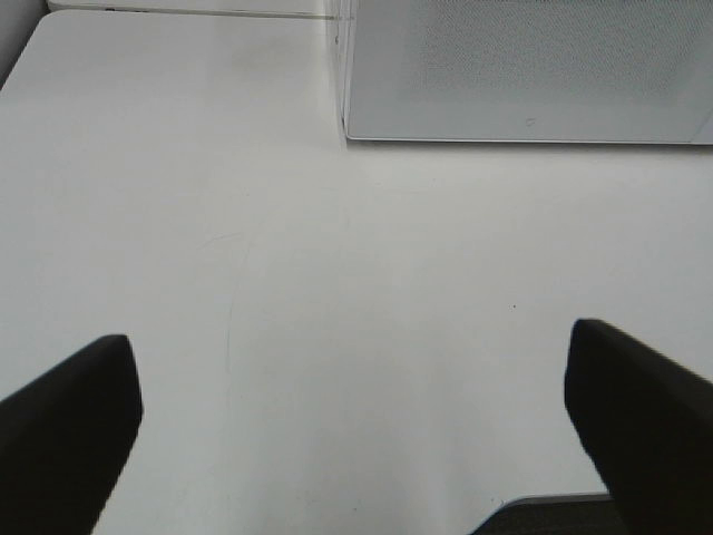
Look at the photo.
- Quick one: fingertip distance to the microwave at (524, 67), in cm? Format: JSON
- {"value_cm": 43.6}
